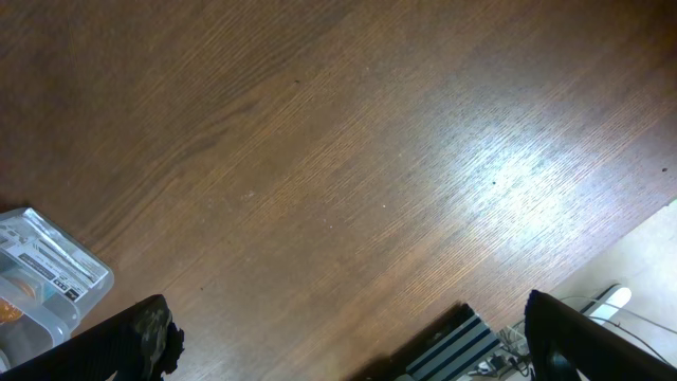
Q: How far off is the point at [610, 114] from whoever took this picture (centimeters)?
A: 35.0 cm.
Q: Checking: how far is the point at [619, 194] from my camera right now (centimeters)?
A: 37.4 cm.
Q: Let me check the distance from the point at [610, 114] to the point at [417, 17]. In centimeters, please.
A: 22.7 cm.
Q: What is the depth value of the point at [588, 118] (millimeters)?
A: 350 mm.
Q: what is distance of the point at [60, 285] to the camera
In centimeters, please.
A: 29.2 cm.
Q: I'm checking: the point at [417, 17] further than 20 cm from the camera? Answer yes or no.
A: Yes.
